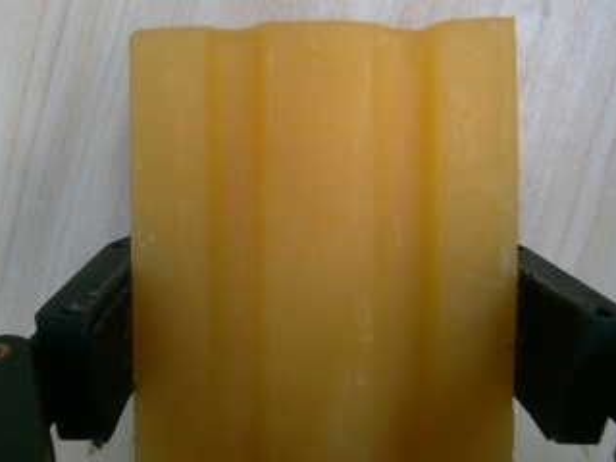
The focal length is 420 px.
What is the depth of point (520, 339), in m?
0.076
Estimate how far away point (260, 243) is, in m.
0.070
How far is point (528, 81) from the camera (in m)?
0.104
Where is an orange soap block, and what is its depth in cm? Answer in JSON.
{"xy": [326, 129], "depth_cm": 6.7}
